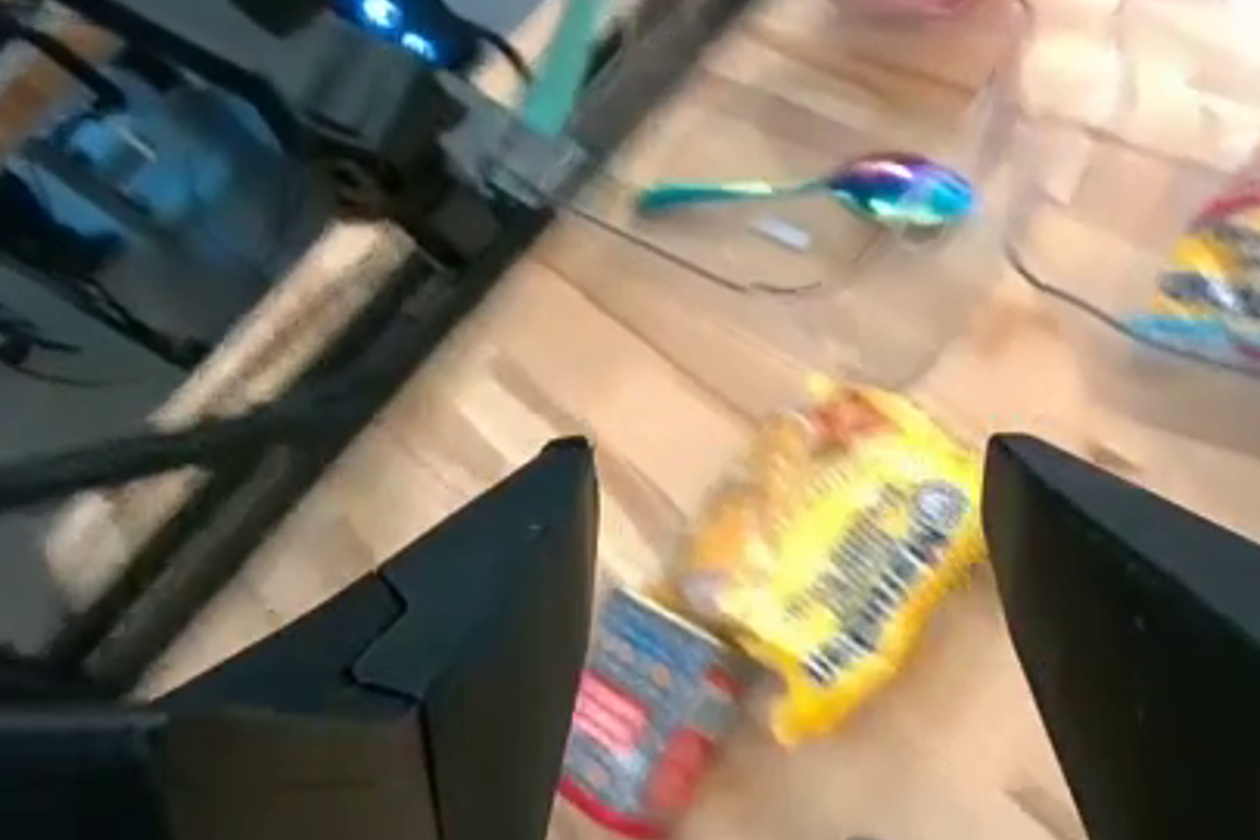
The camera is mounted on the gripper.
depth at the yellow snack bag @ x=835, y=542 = 39.4 centimeters
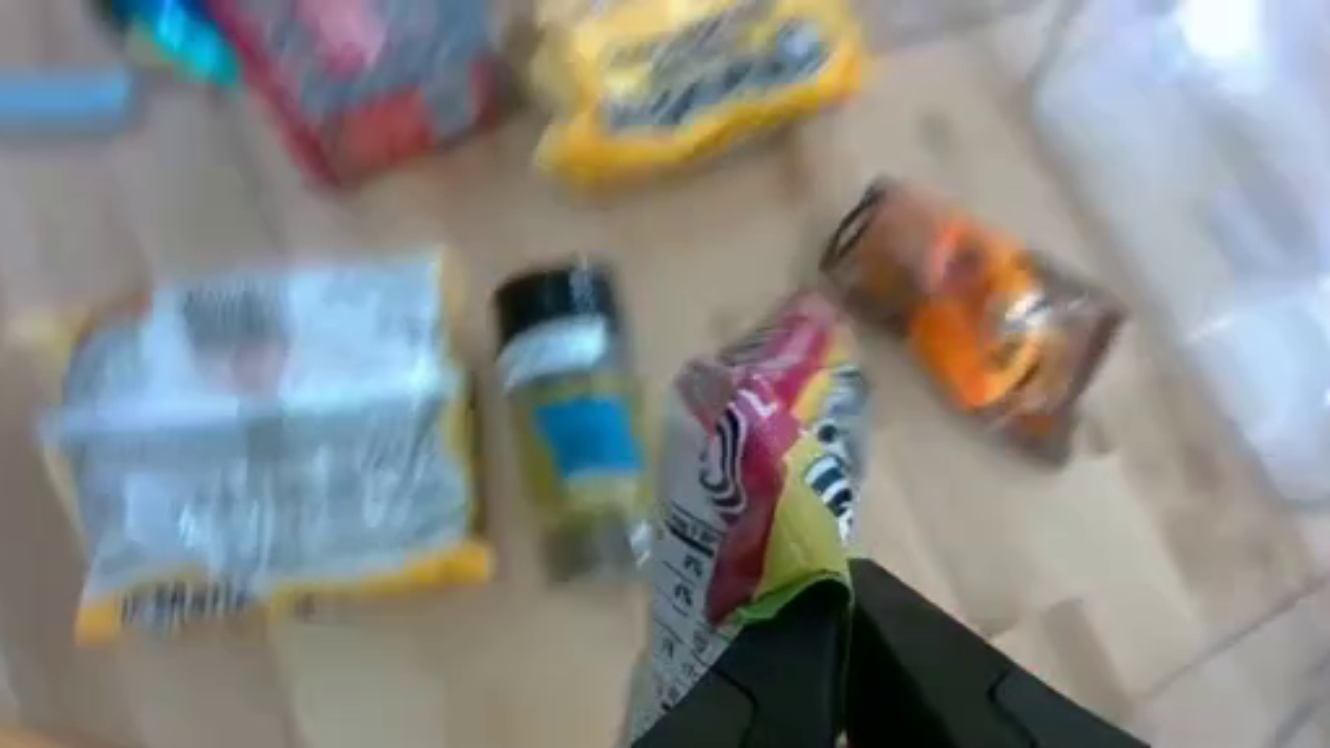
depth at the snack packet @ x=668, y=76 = 30.3 centimeters
